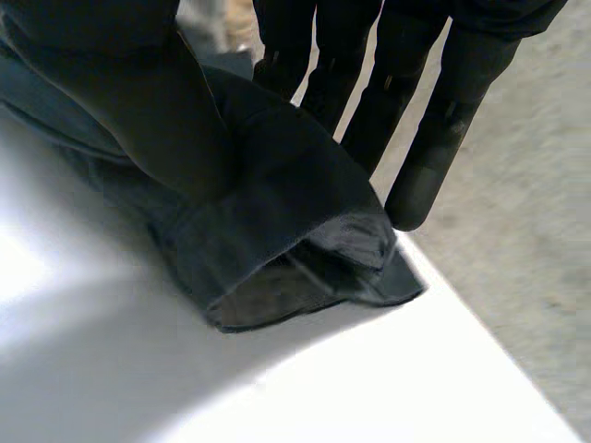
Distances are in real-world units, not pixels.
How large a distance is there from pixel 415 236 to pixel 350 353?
0.434m

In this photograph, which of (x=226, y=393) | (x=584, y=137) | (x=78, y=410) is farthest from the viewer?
(x=584, y=137)

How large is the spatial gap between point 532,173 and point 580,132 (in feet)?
0.273

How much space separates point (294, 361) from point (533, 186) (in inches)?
20.84

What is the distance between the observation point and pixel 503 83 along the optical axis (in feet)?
1.899

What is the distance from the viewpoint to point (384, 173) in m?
0.692

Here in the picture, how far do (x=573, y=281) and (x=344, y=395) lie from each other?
0.507 meters

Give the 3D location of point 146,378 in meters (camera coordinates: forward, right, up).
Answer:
(0.175, -0.071, -0.078)

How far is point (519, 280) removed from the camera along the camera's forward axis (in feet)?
1.951

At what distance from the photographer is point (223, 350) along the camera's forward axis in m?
0.212

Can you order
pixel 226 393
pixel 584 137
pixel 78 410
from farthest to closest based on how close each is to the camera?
1. pixel 584 137
2. pixel 226 393
3. pixel 78 410

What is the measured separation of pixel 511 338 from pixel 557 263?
0.146m

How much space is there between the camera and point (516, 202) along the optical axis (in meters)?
0.586

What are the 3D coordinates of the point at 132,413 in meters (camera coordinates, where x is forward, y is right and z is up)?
(0.160, -0.071, -0.087)

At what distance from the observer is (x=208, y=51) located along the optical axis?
0.545 m

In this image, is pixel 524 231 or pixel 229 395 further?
pixel 524 231

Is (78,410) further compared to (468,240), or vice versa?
(468,240)

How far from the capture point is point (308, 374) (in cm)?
23.6

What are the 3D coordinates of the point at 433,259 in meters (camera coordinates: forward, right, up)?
(0.659, 0.256, -0.075)

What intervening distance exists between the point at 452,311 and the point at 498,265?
0.144 m

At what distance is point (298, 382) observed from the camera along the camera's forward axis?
8.91 inches

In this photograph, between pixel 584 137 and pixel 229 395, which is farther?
pixel 584 137

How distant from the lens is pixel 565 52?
53.6 cm
